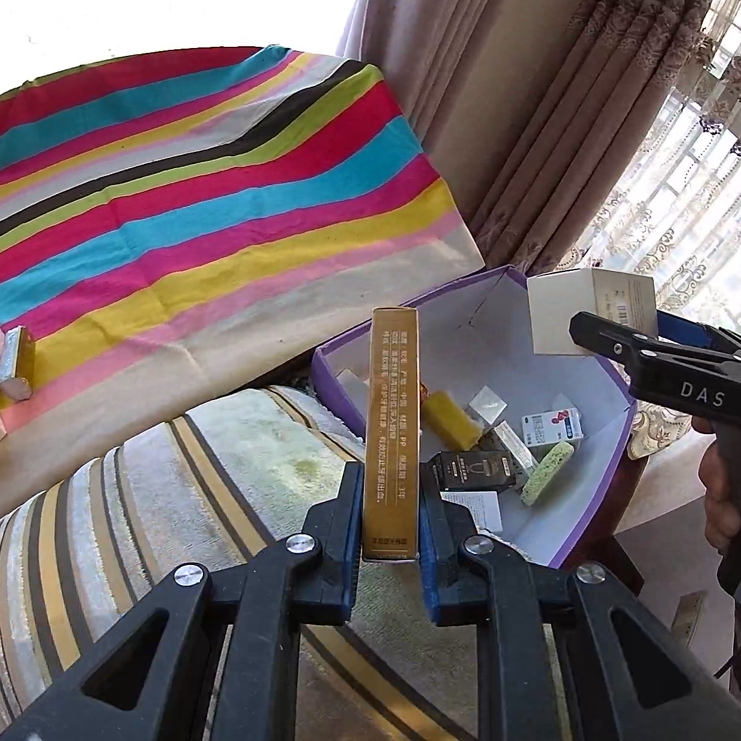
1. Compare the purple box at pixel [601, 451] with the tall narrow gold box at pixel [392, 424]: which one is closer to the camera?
the tall narrow gold box
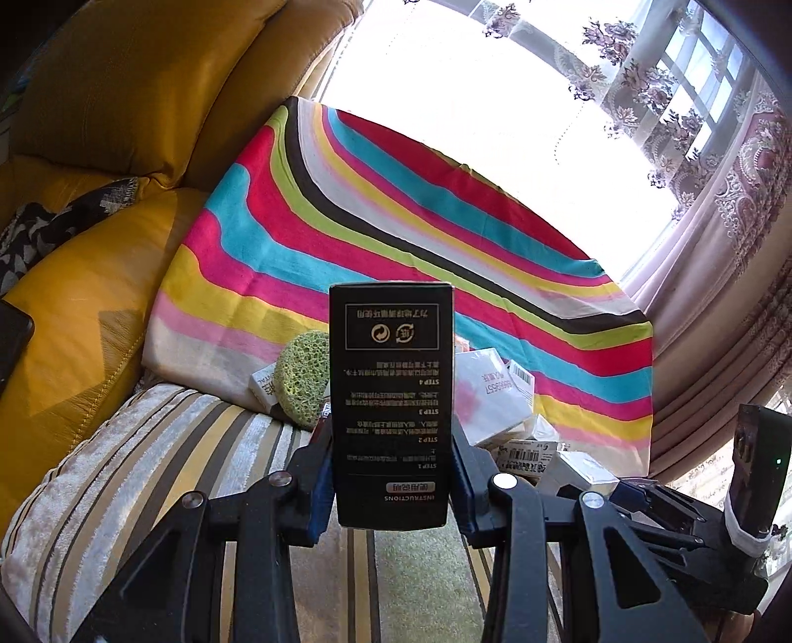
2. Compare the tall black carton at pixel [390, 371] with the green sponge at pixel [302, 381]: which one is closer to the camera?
the tall black carton
